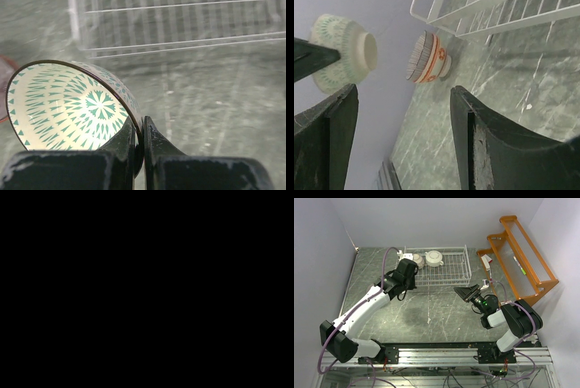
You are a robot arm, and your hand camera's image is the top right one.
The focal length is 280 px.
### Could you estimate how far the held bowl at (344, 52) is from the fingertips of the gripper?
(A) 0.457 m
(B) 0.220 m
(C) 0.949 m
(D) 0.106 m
(B) 0.220 m

